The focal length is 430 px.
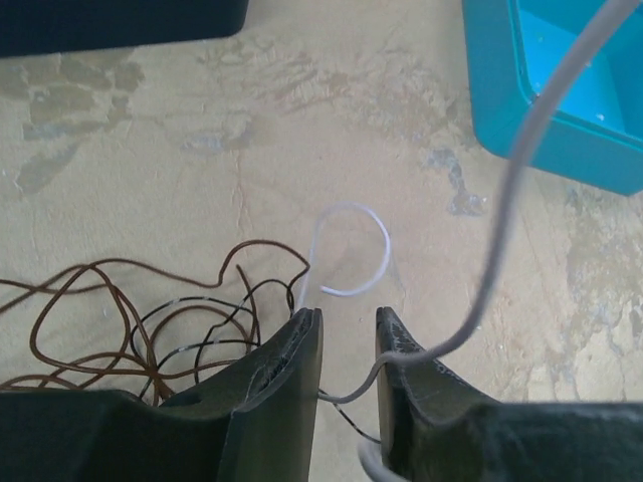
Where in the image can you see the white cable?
(505, 211)

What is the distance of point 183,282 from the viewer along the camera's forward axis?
22.0cm

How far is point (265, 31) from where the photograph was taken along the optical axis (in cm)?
29.4

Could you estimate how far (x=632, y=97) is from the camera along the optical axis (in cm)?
38.7

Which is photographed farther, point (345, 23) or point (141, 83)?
point (345, 23)

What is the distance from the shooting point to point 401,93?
31.4 centimetres

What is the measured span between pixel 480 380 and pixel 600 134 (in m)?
0.196

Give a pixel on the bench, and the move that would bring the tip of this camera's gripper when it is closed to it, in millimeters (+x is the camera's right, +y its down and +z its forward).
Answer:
(189, 151), offset (-81, -76, 98)

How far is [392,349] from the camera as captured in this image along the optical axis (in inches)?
3.92

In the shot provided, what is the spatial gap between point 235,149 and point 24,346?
0.450 feet

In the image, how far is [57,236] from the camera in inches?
8.30

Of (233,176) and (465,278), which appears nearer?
(233,176)

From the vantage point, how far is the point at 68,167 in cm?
22.4

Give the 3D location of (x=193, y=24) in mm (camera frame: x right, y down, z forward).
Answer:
(-74, -126, 261)

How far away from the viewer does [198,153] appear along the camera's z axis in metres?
0.247

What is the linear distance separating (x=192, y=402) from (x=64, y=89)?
22.5 centimetres

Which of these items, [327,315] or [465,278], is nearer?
[327,315]

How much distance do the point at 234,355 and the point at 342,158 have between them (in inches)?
5.38

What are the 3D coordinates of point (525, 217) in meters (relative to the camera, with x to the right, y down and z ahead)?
(0.154, -0.018, 0.309)
